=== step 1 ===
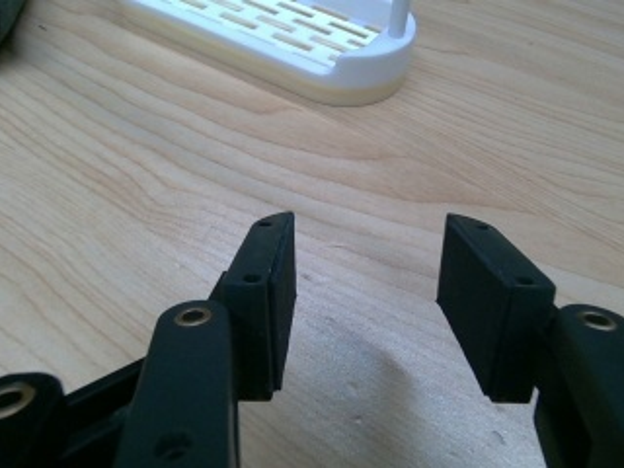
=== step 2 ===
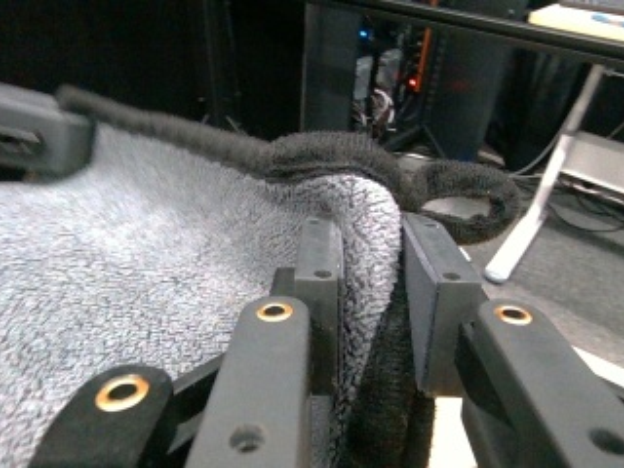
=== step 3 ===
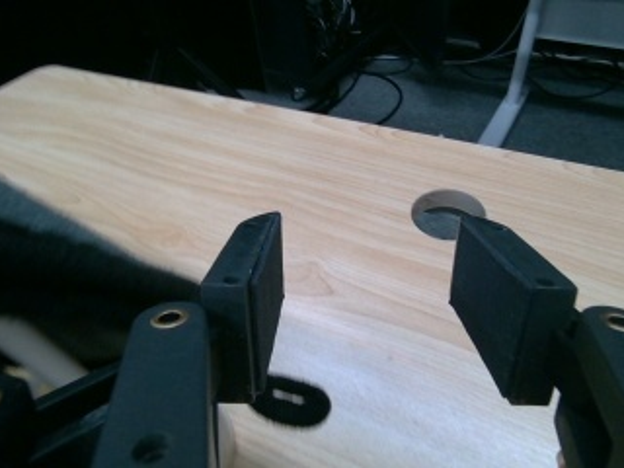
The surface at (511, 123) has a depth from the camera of one hundred thirty-three centimetres.
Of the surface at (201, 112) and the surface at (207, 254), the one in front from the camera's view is the surface at (207, 254).
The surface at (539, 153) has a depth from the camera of one hundred twenty-five centimetres.
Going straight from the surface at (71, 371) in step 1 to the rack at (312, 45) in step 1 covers sixteen centimetres.
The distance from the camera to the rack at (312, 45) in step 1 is twenty centimetres.
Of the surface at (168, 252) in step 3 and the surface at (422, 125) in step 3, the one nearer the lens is the surface at (168, 252) in step 3.
